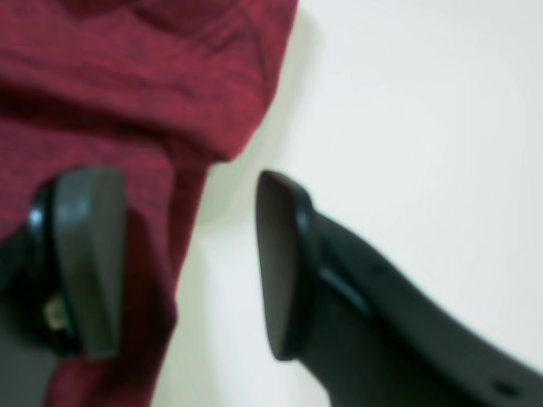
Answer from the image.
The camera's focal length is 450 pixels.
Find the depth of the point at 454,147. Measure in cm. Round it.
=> roughly 19 cm
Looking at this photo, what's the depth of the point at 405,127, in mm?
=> roughly 182 mm
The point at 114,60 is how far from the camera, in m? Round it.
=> roughly 0.16 m
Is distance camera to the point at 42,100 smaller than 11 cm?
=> no
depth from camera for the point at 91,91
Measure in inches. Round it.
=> roughly 6 in
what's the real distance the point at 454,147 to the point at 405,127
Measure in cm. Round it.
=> roughly 2 cm
